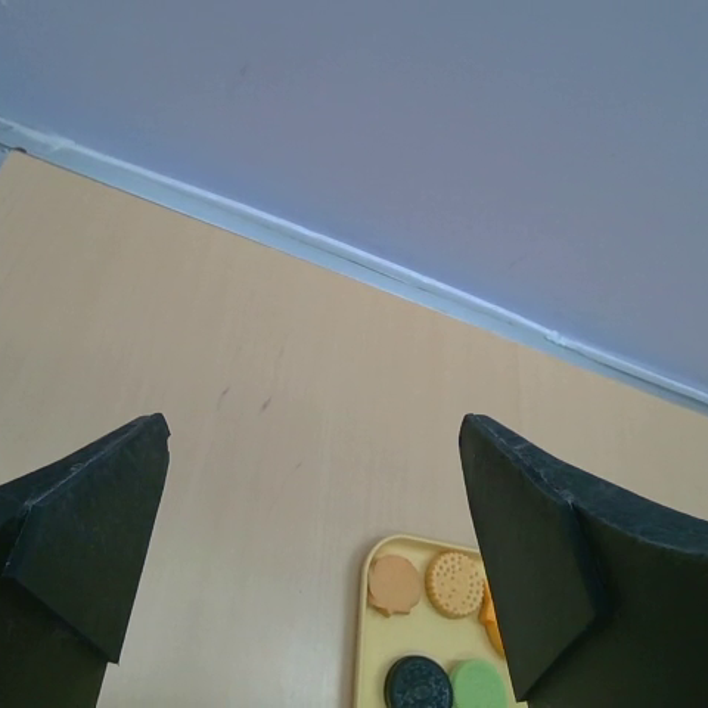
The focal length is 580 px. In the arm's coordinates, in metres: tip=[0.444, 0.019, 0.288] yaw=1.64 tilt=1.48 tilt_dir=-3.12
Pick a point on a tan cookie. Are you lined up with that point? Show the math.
Tan cookie: pixel (455, 578)
Going straight down, the gripper lands at: (155, 606)
Gap right in the image: about 0.217 m
Gap up in the image: about 0.032 m
Image right, in the arm's axes = (cos(yaw), sin(yaw)) = (cos(1.64), sin(1.64)) = (-0.069, 0.998)
Image up, in the arm's axes = (-sin(yaw), cos(yaw)) = (-0.998, -0.069)
Move = gap right * image right + gap up * image up = 0.217 * (-0.069, 0.998) + 0.032 * (-0.998, -0.069) = (-0.047, 0.214) m
Goal = tip + move = (0.444, 0.019) + (-0.047, 0.214) = (0.397, 0.233) m
Distance to move = sqrt((-0.047)^2 + 0.214^2) = 0.219 m
Lined up (within 0.02 m)? 0.219 >= 0.02, so no
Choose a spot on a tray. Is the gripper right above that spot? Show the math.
Tray: pixel (425, 633)
Going straight down, the gripper lands at: (155, 606)
Gap right in the image: about 0.194 m
Gap up in the image: about -0.005 m
Image right, in the arm's axes = (cos(yaw), sin(yaw)) = (cos(1.64), sin(1.64)) = (-0.069, 0.998)
Image up, in the arm's axes = (-sin(yaw), cos(yaw)) = (-0.998, -0.069)
Move = gap right * image right + gap up * image up = 0.194 * (-0.069, 0.998) + (-0.005) * (-0.998, -0.069) = (-0.008, 0.194) m
Goal = tip + move = (0.444, 0.019) + (-0.008, 0.194) = (0.436, 0.213) m
Distance to move = sqrt((-0.008)^2 + 0.194^2) = 0.194 m
Lined up (within 0.02 m)? 0.194 >= 0.02, so no
